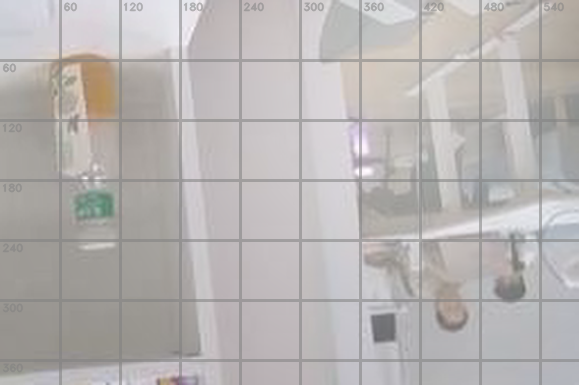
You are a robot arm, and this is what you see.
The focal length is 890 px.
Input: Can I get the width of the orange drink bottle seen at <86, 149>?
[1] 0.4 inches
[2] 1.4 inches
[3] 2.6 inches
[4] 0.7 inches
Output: [3]
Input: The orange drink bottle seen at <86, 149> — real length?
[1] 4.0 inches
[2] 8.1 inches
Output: [2]
